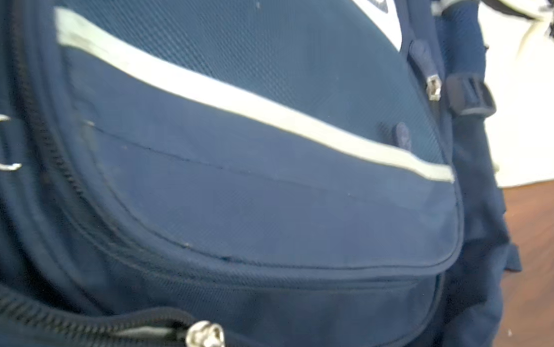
Roughly how far is pixel x=339, y=290 from pixel x=338, y=41 in the actual scene (cm)?
10.8 centimetres.
Could you estimate how far pixel x=525, y=25 is from the camera (cm)?
45.6 centimetres.
Identify the one closer to the camera: pixel x=340, y=97 or pixel x=339, y=290.
Pixel x=339, y=290.
What's the camera's distance to pixel x=140, y=204 (cm)?
8.6 centimetres.
Please report the distance between the lens and pixel x=338, y=41. Measure in cm.
17.5 centimetres.
What's the z-distance of pixel x=213, y=8 from the camera (cm)?
12.2 centimetres.
If you measured straight from pixel x=140, y=204 to pixel x=291, y=326 with a ruler, what would you get (cm)?
7.5 centimetres.
